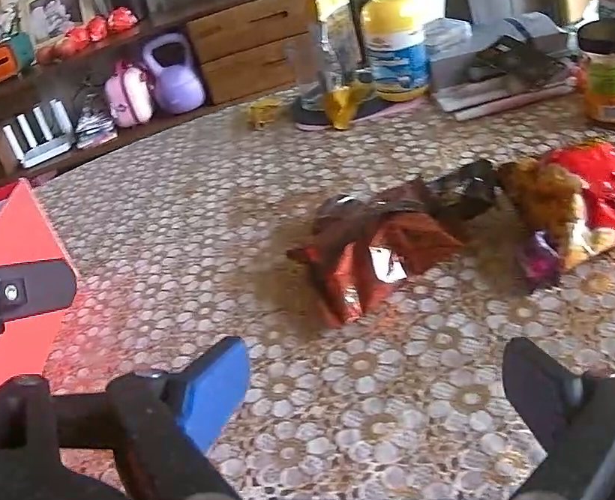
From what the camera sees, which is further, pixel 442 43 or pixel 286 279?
pixel 442 43

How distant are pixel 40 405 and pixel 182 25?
173.8cm

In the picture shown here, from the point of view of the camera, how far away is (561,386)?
0.304ft

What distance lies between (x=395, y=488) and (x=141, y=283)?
0.282m

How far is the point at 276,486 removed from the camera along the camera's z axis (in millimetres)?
262

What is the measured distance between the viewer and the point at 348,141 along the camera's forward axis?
1.774 feet

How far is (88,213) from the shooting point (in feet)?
1.932

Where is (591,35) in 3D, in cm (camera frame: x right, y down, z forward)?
(23.3, -17.9, 39.9)

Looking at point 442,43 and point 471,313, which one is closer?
point 471,313

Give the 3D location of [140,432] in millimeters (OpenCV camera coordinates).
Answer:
(-25, 27, 78)

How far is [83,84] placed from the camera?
1.867 m

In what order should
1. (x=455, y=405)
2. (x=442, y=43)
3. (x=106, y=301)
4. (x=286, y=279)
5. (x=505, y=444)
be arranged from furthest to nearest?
(x=442, y=43), (x=106, y=301), (x=286, y=279), (x=455, y=405), (x=505, y=444)

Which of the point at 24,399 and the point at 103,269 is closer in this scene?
the point at 24,399

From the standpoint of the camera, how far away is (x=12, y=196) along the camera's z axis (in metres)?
0.394

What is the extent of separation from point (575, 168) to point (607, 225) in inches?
1.64

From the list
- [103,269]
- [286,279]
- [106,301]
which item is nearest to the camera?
[286,279]

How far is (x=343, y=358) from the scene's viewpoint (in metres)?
0.318

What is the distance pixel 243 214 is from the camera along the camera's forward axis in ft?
1.587

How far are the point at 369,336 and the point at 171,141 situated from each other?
18.05 inches

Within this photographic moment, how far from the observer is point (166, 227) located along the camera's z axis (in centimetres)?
50.8

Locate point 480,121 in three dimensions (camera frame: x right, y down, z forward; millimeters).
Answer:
(161, -121, 501)

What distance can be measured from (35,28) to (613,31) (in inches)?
80.68

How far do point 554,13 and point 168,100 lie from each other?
1232 mm
